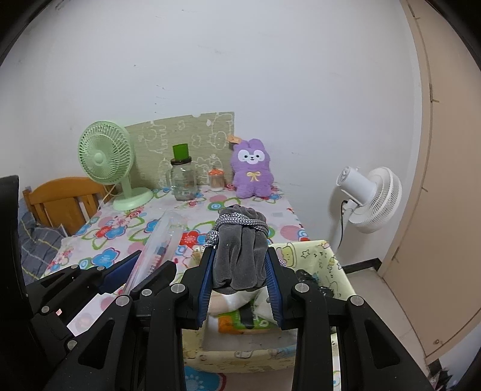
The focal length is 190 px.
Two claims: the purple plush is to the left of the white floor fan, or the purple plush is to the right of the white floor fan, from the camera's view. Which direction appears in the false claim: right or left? Right.
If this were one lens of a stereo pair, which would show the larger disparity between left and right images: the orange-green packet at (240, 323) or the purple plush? The orange-green packet.
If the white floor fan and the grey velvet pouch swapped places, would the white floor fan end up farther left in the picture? Yes.
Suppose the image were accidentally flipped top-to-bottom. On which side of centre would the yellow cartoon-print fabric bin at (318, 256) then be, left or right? Right.
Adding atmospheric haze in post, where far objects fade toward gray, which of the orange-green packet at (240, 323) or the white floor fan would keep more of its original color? The orange-green packet.
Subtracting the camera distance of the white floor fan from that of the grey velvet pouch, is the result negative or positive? Negative.
